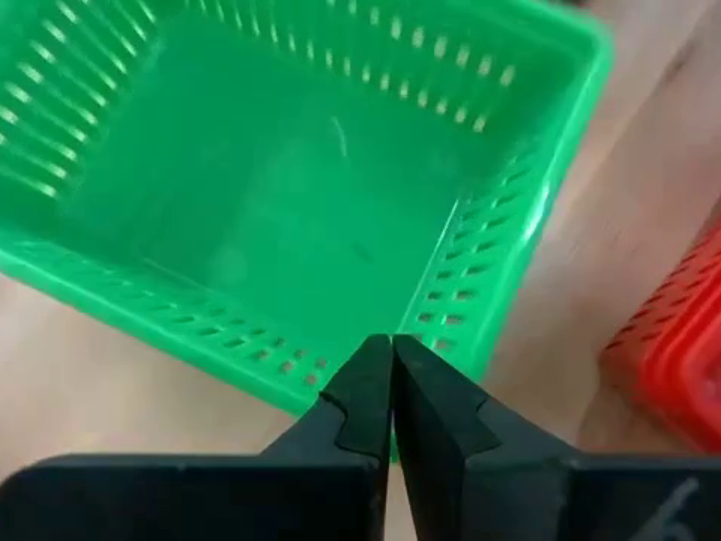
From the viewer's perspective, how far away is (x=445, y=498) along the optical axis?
0.066 metres

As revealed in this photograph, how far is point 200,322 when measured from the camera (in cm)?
14.0

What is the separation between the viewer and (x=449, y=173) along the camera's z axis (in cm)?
19.1

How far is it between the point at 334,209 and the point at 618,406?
0.130m

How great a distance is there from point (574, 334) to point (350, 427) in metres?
0.147

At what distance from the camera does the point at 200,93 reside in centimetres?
19.6

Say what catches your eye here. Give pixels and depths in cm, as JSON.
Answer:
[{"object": "bright green basket", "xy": [244, 196], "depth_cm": 18.9}]

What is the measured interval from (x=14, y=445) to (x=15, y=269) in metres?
0.098

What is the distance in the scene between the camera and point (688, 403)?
0.398 feet

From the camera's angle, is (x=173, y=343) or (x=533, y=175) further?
(x=533, y=175)

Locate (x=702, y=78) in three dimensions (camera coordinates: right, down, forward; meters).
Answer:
(0.141, -0.079, 0.202)

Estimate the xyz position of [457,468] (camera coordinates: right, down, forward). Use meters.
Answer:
(0.012, 0.025, 0.061)

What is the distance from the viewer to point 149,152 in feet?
0.628

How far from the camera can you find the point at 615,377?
0.178 metres

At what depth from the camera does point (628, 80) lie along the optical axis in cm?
20.1

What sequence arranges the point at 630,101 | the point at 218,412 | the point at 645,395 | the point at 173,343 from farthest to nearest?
1. the point at 630,101
2. the point at 218,412
3. the point at 645,395
4. the point at 173,343

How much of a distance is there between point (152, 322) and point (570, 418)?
0.149 meters

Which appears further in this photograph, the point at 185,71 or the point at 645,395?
the point at 185,71
